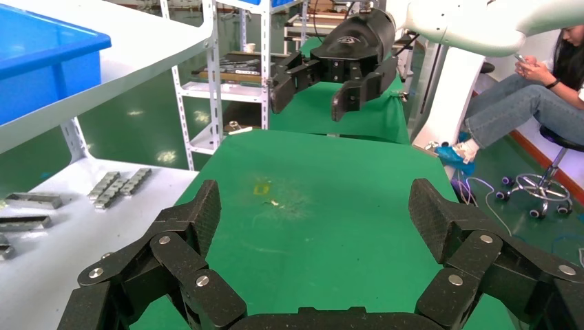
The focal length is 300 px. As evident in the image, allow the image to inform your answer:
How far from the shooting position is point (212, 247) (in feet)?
1.716

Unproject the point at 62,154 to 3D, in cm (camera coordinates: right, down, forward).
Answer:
(-169.9, -10.6, 218.8)

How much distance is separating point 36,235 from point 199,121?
6.412 feet

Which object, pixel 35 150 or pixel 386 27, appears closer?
pixel 386 27

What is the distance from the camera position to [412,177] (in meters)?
0.744

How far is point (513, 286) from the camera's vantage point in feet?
0.320

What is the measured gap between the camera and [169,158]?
2.112 meters

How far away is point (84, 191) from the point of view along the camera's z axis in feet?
2.673

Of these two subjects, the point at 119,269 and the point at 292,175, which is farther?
the point at 292,175

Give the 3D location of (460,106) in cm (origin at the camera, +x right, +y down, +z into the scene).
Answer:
(104.2, -38.5, 185.2)

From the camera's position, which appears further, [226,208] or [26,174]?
[26,174]

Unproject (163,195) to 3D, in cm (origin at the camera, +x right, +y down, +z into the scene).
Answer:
(-35.3, 7.4, 81.7)

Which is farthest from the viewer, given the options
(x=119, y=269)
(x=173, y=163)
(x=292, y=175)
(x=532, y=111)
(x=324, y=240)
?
(x=173, y=163)

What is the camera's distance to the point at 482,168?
2.303 m

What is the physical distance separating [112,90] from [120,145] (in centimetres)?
210.5

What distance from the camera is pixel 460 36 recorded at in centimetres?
47.8

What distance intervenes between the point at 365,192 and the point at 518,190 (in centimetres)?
201.7

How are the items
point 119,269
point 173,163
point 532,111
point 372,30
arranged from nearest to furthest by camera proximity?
point 119,269 < point 372,30 < point 532,111 < point 173,163

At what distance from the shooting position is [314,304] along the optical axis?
440 mm

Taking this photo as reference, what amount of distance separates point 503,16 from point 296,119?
1030 mm

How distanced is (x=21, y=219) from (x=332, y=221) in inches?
28.12

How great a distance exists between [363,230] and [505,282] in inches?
19.24

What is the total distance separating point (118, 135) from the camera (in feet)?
7.668
